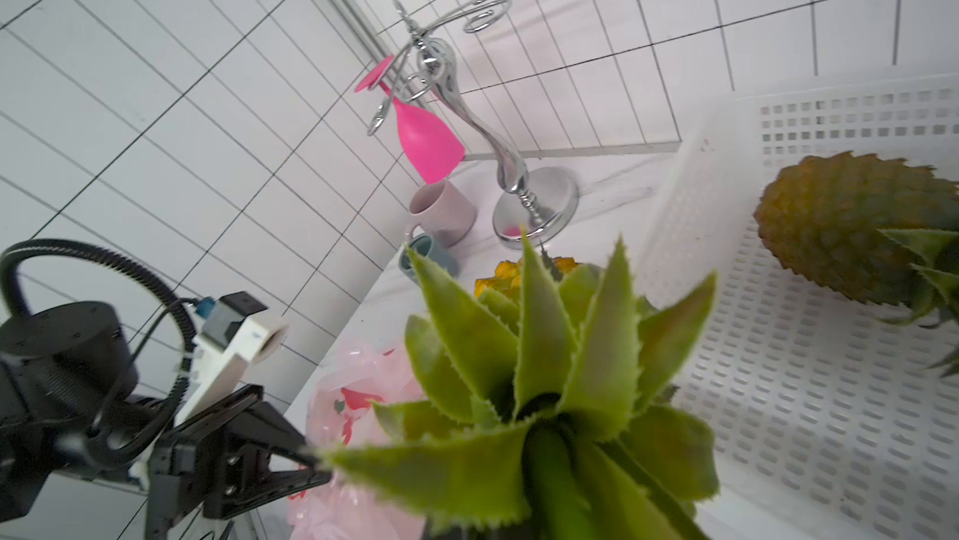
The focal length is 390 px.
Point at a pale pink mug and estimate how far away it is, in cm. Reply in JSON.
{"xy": [441, 210], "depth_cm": 67.7}
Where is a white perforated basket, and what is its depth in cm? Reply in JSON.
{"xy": [874, 452], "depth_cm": 26.3}
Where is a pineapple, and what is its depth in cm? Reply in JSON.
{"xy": [867, 225], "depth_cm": 25.1}
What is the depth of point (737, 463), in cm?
30.5
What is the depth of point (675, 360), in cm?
8.3
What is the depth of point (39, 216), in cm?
51.0
